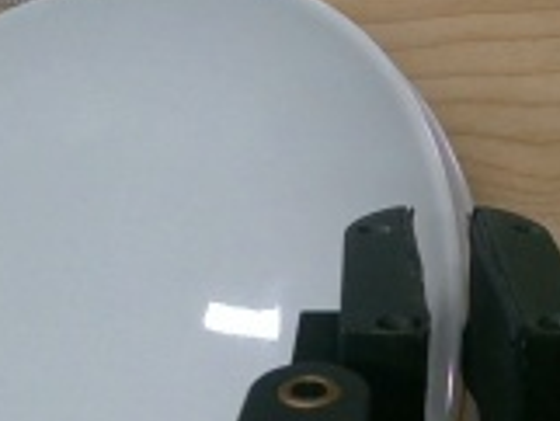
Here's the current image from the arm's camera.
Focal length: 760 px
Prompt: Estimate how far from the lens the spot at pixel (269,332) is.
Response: 6.1 inches.

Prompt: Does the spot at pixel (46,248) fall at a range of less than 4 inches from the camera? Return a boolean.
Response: False

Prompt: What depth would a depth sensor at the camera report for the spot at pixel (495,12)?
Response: 7.0 inches.

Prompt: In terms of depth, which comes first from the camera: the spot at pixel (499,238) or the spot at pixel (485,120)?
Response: The spot at pixel (499,238).

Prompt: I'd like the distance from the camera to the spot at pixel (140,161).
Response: 7.4 inches.

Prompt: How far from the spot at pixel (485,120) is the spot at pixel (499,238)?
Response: 3.1 inches.

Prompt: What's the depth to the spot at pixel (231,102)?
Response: 6.9 inches.

